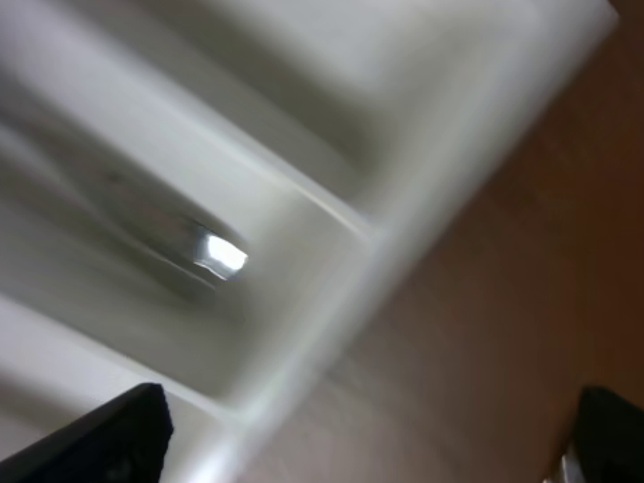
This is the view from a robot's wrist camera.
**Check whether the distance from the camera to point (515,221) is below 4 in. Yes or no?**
No

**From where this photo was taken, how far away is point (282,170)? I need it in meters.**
Around 0.214 m

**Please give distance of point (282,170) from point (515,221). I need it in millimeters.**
Around 123 mm

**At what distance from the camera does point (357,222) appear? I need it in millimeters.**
Around 224 mm

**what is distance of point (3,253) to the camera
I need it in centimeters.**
Around 21.0 cm

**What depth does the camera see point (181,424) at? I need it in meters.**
Around 0.254 m

